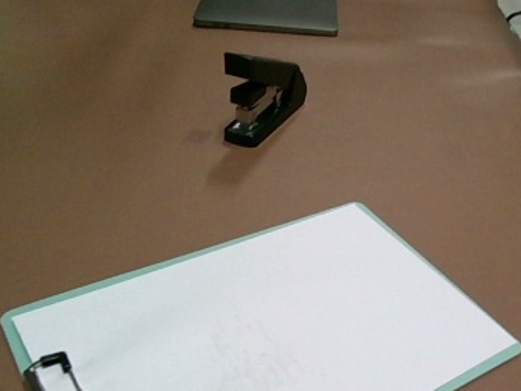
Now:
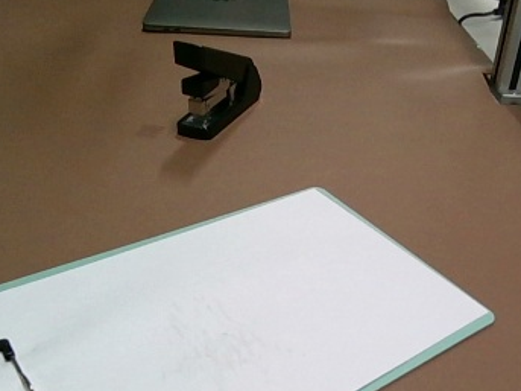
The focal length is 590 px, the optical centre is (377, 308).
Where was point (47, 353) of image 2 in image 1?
[101, 367]
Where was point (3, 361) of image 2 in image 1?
[62, 373]
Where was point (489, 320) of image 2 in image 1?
[517, 350]
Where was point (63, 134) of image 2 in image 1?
[116, 138]
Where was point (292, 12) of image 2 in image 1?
[340, 7]
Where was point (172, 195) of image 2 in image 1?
[218, 206]
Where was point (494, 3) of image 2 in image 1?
out of view
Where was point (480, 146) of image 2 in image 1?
[520, 162]
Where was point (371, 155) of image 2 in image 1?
[411, 169]
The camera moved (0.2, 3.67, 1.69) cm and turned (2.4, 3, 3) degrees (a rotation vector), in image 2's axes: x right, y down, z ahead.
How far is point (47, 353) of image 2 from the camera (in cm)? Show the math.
In image 1: (101, 367)
Lens distortion: small
Without the rotation = (101, 367) rotated by (-2.4, -3, -3) degrees = (65, 410)
Disparity in y = 410 - 353 = 57 px
Pixels from centre = 410 - 308 = 102 px
Depth = (focal length * move down - pixels from centre * move ahead) / disparity = (590 * 3.67 - 102 * 1.69) / 57 = (2165.3 - 172.38) / 57 = 1992.92 / 57 = 35.0 cm
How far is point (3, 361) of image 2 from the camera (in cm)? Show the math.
In image 1: (62, 373)
Lens distortion: small
Without the rotation = (62, 373) rotated by (-2.4, -3, -3) degrees = (24, 418)
Disparity in y = 418 - 361 = 57 px
Pixels from centre = 418 - 308 = 110 px
Depth = (focal length * move down - pixels from centre * move ahead) / disparity = (590 * 3.67 - 110 * 1.69) / 57 = (2165.3 - 185.9) / 57 = 1979.4 / 57 = 34.7 cm
